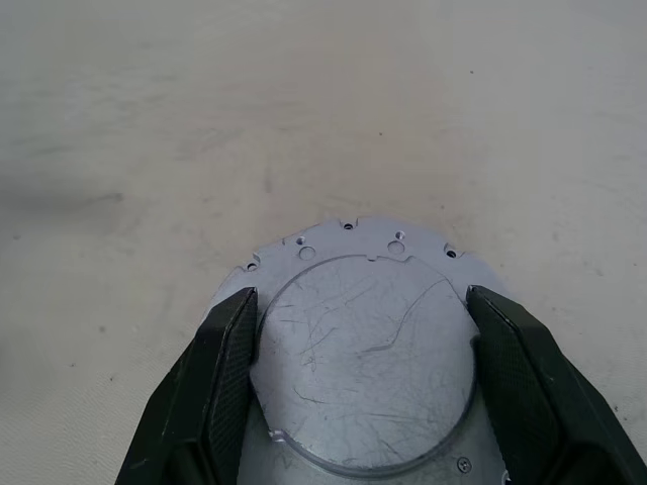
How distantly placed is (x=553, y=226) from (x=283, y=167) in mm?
123

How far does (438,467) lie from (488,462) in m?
0.01

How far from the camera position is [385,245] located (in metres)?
0.11

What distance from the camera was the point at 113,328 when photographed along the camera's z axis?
0.15m

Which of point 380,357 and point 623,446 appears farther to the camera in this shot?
point 380,357

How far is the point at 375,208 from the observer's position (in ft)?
0.58

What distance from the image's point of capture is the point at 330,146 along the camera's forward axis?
0.671 feet

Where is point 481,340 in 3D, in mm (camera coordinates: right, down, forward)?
(38, 23, 93)

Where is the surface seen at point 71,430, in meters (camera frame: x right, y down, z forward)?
(-0.081, 0.062, 0.129)

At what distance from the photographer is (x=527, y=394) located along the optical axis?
72 millimetres

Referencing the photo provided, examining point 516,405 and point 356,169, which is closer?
point 516,405

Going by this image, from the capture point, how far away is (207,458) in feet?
0.21

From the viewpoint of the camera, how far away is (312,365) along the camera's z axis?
0.09 m

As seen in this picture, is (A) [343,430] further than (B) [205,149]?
No

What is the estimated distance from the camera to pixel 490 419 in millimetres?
86

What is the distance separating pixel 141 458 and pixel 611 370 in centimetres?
13.6

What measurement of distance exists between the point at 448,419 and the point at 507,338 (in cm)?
2.1

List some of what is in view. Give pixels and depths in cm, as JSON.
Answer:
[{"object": "lid", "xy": [364, 354], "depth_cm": 9.2}]
